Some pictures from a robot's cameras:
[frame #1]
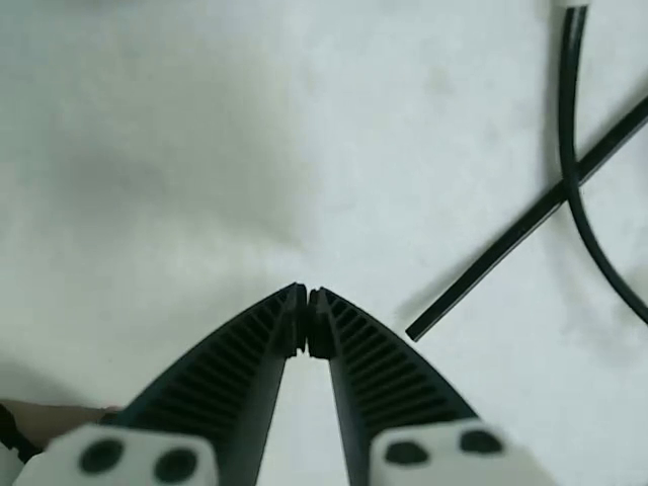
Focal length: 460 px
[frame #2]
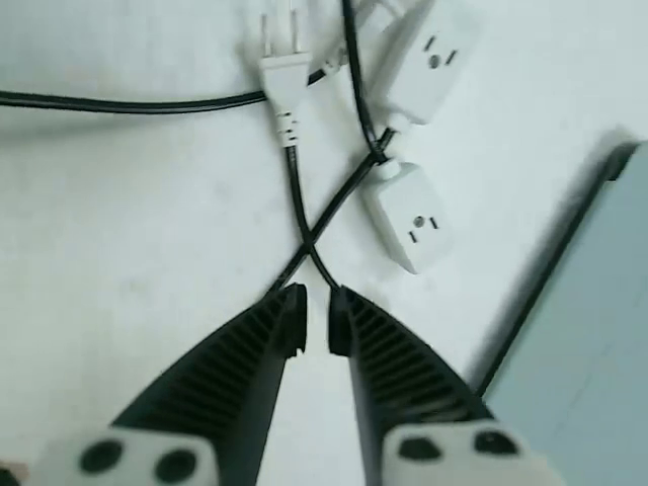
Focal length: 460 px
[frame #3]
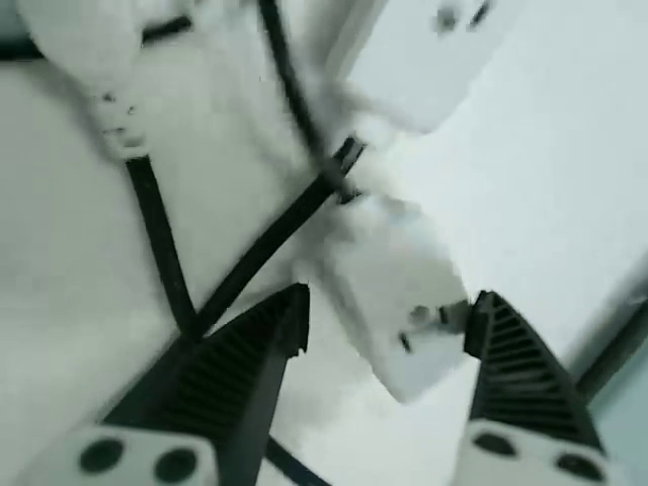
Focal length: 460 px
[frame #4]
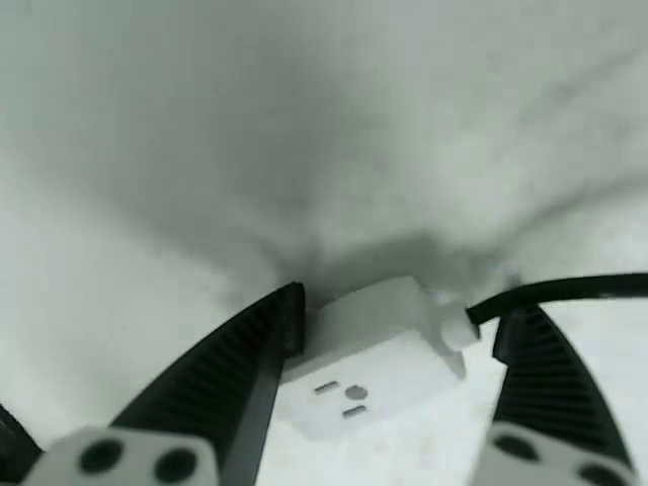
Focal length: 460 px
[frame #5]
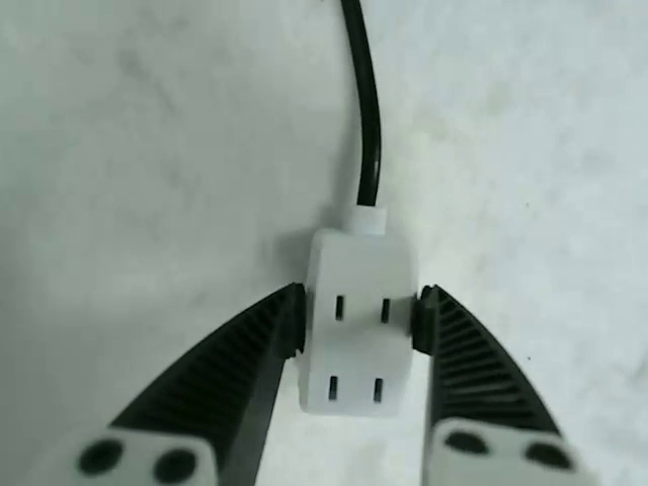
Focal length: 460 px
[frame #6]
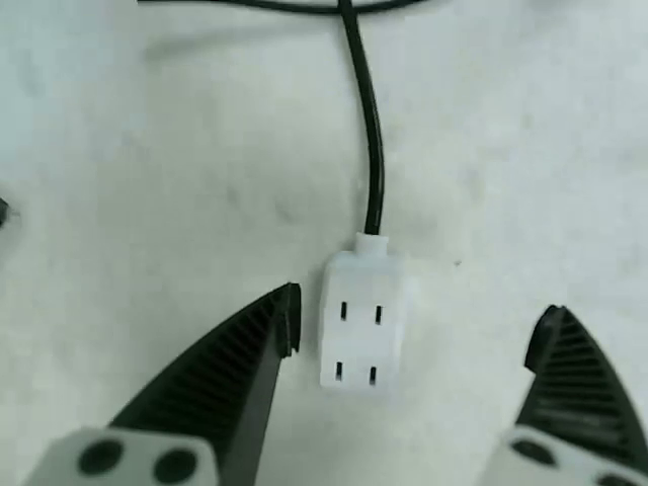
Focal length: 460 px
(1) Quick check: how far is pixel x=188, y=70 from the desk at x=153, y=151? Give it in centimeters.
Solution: 3.9
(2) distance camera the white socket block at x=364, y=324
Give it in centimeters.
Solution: 18.2
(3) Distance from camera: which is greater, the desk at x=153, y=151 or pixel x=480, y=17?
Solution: desk at x=153, y=151
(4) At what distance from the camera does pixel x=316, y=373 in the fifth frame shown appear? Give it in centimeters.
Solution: 12.6
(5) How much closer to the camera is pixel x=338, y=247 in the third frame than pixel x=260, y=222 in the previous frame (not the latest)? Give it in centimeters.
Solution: 2.5
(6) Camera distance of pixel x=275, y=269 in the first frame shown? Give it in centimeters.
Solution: 14.8
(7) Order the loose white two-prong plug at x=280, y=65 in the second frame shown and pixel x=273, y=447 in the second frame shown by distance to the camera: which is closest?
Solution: loose white two-prong plug at x=280, y=65 in the second frame shown
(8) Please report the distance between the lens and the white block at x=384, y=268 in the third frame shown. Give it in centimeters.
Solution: 11.9
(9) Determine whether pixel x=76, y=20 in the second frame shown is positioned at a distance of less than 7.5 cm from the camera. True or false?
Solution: false
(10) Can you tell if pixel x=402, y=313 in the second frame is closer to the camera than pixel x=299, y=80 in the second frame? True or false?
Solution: false
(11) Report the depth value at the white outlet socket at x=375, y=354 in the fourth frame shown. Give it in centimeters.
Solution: 11.7
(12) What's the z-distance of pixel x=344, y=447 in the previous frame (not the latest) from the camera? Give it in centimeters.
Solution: 15.1
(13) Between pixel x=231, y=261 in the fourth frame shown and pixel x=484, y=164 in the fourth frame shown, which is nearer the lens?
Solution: pixel x=484, y=164 in the fourth frame shown
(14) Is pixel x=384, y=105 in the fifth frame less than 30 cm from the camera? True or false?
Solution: true
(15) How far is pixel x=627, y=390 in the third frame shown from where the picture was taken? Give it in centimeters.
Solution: 17.0
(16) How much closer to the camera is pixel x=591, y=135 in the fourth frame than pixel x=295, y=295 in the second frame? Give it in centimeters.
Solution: 2.7
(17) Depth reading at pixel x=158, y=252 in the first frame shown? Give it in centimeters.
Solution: 14.6
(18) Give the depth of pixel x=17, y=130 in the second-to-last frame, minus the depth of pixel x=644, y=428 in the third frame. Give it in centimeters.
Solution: -4.6
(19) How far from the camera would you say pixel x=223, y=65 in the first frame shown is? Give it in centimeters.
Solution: 12.1
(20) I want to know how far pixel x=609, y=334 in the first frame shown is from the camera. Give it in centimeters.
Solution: 15.7
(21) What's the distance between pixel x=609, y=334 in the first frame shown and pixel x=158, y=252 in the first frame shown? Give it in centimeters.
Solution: 15.2
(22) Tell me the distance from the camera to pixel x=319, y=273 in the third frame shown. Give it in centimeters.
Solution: 12.8
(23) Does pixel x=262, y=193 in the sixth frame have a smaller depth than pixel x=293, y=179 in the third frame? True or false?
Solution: false
